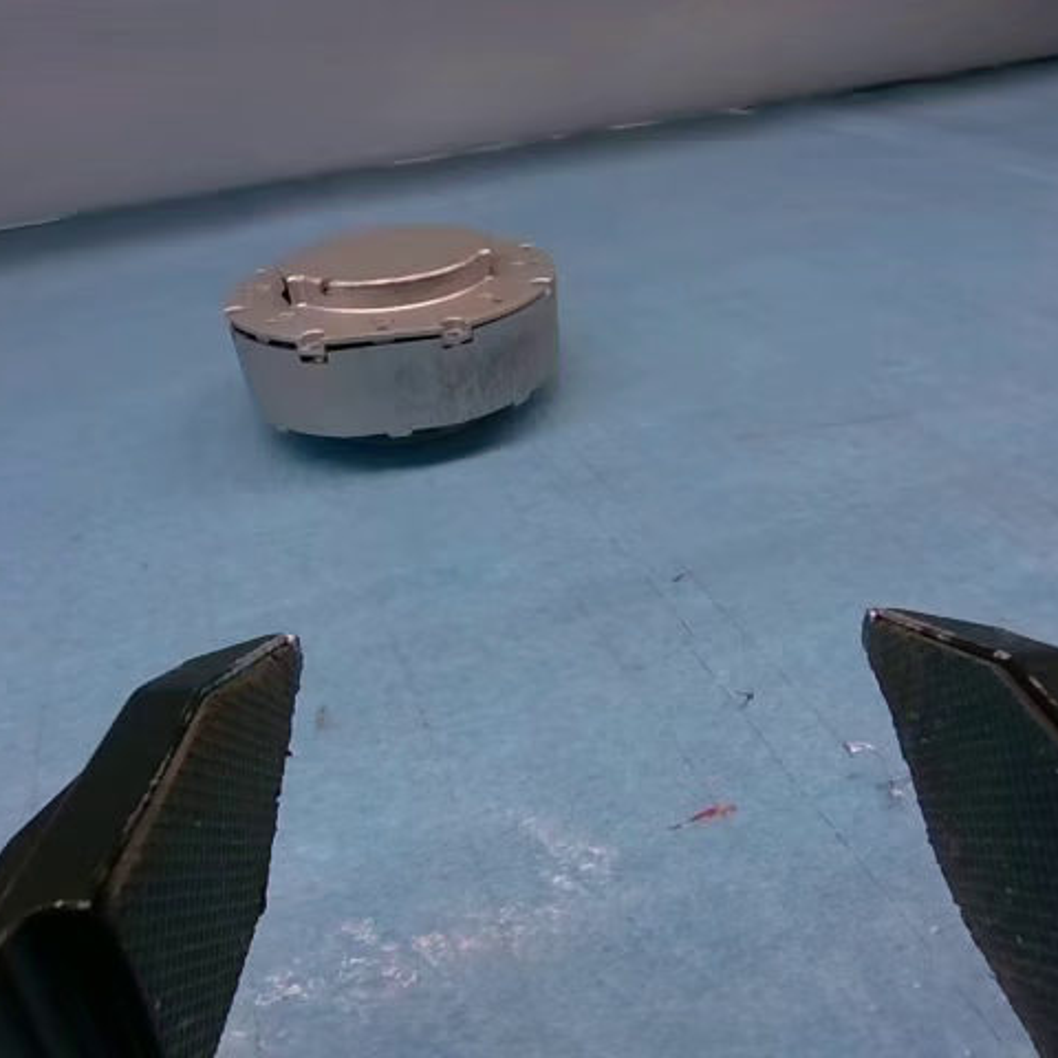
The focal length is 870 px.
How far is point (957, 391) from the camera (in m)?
0.240
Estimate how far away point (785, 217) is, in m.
0.364
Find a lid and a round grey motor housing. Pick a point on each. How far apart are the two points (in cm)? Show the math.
Lid: at (384, 285), depth ≈ 21.4 cm
Round grey motor housing: at (391, 331), depth ≈ 20.6 cm
Offset in the image plane ≈ 1.4 cm
Depth offset = 21.4 - 20.6 = 0.8 cm
Distance = √(offset in the image plane² + depth offset²) = √(1.4² + 0.8²) = 1.6 cm
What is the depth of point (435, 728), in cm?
15.1
